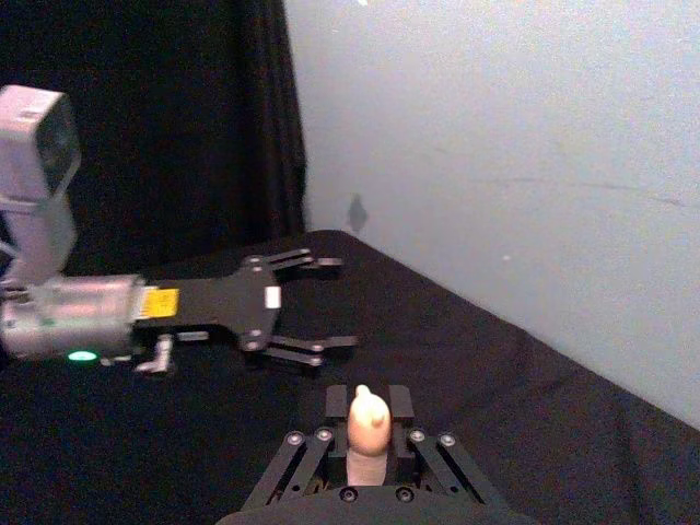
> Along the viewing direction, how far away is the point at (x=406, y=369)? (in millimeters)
434 millimeters
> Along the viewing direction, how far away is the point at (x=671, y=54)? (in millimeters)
306 millimeters
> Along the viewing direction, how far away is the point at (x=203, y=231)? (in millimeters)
920 millimeters
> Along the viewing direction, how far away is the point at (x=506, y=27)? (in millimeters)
415 millimeters
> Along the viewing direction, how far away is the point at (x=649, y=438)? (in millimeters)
337 millimeters
